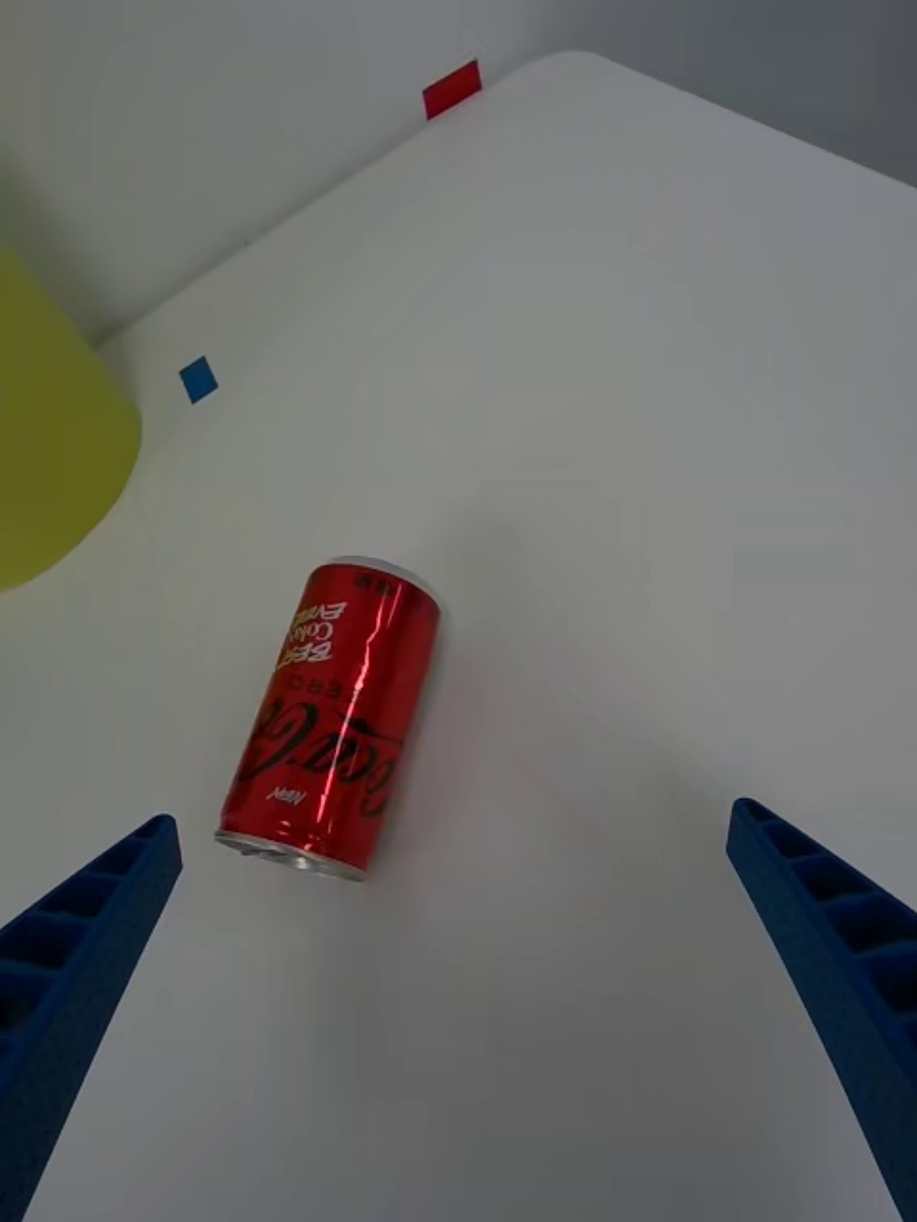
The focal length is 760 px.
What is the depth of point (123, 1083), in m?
0.251
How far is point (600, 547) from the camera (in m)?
0.298
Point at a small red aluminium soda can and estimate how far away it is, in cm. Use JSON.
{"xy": [319, 766], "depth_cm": 23.5}
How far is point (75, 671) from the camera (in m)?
0.359
